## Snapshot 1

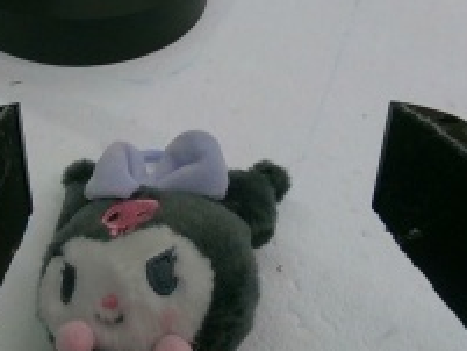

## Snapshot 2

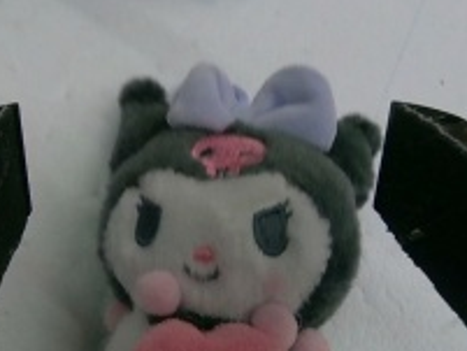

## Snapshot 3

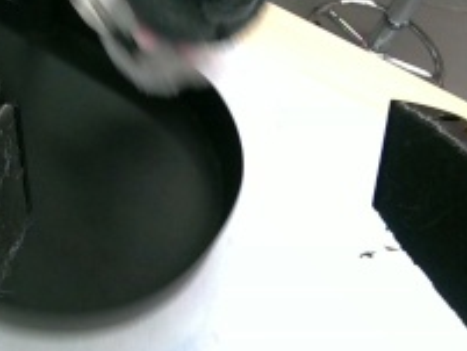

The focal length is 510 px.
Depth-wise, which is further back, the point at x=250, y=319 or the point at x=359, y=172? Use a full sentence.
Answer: Comparing the point at x=359, y=172 and the point at x=250, y=319, the more distant object is the point at x=359, y=172.
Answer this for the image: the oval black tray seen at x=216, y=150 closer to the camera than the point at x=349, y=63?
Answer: yes
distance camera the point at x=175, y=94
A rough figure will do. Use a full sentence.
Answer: The point at x=175, y=94 lies at roughly 0.26 m from the camera.
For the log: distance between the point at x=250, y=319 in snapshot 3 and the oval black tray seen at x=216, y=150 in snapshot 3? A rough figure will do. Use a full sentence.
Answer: The distance from the point at x=250, y=319 in snapshot 3 to the oval black tray seen at x=216, y=150 in snapshot 3 is 0.08 m.
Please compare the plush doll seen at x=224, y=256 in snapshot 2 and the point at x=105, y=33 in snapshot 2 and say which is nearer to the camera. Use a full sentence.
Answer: From the camera's viewpoint, the closer of the plush doll seen at x=224, y=256 in snapshot 2 and the point at x=105, y=33 in snapshot 2 is the plush doll seen at x=224, y=256 in snapshot 2.
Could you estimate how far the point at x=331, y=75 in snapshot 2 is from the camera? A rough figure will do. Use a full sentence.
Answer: Seen from the camera, the point at x=331, y=75 in snapshot 2 lies at a depth of 0.22 m.
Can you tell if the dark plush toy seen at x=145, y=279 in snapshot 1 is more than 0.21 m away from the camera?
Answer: no
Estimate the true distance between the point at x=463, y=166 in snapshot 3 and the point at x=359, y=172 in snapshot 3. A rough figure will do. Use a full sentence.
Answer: The estimated distance from the point at x=359, y=172 in snapshot 3 to the point at x=463, y=166 in snapshot 3 is 0.20 m.
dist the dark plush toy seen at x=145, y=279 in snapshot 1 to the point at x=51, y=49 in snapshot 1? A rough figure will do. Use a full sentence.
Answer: From the dark plush toy seen at x=145, y=279 in snapshot 1 to the point at x=51, y=49 in snapshot 1 it is 0.16 m.
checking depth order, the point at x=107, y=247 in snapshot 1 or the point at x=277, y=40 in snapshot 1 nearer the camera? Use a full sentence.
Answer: From the camera's viewpoint, the closer of the point at x=107, y=247 in snapshot 1 and the point at x=277, y=40 in snapshot 1 is the point at x=107, y=247 in snapshot 1.
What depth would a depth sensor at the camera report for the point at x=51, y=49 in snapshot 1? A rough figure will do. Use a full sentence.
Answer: The point at x=51, y=49 in snapshot 1 lies at roughly 0.25 m from the camera.
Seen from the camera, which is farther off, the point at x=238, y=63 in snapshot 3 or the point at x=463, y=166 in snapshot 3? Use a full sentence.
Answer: Between the point at x=238, y=63 in snapshot 3 and the point at x=463, y=166 in snapshot 3, the greater distance from the camera belongs to the point at x=238, y=63 in snapshot 3.
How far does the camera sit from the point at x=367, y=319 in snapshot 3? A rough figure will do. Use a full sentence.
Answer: Looking through the camera, the point at x=367, y=319 in snapshot 3 is about 0.24 m away.
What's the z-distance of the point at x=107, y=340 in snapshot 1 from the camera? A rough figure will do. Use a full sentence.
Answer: The point at x=107, y=340 in snapshot 1 appears at a camera distance of 0.13 m.
